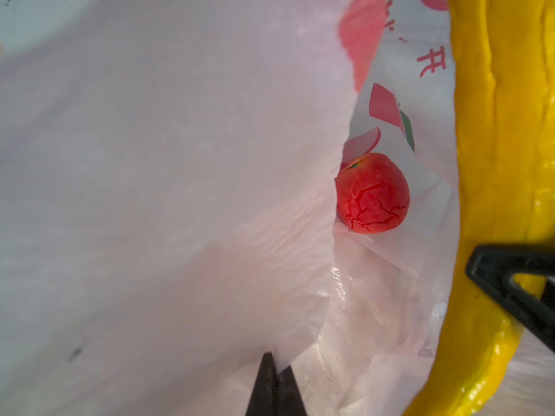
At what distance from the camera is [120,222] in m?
0.170

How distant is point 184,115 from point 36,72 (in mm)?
95

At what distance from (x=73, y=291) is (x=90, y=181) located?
0.073 metres

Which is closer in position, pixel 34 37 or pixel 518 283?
pixel 518 283

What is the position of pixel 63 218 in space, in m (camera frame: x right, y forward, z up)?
(-0.151, 0.162, -0.007)

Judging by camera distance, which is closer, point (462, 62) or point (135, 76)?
point (462, 62)

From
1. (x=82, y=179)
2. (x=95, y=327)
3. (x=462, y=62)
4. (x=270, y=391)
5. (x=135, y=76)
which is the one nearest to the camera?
(x=270, y=391)

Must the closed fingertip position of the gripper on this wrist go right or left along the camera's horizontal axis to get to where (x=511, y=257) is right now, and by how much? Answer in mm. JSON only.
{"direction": "right", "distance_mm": 86}

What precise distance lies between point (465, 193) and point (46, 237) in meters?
0.244

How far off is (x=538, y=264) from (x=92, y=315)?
0.756 feet

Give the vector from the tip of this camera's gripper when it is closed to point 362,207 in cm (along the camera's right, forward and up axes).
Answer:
(7.5, 11.1, 5.6)

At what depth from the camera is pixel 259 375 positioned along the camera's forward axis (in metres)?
0.075

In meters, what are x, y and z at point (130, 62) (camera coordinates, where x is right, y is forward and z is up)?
(-0.117, 0.191, 0.107)

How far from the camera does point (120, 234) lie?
168 mm

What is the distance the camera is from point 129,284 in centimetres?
15.9

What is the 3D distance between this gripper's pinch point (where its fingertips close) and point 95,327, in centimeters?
13.3

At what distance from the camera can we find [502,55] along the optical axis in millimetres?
81

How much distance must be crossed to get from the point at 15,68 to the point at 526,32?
0.265 metres

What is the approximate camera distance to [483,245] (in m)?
0.091

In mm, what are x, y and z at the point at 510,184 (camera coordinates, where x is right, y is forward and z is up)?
(86, 87, 8)

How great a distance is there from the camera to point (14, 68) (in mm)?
158

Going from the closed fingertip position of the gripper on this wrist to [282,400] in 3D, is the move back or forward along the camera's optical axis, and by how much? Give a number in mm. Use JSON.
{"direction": "back", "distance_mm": 27}

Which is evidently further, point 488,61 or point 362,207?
point 362,207

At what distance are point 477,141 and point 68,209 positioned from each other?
0.779ft

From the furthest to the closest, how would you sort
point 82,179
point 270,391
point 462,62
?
point 82,179
point 462,62
point 270,391

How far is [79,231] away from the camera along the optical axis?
16.3cm

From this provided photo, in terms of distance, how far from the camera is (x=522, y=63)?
0.256ft
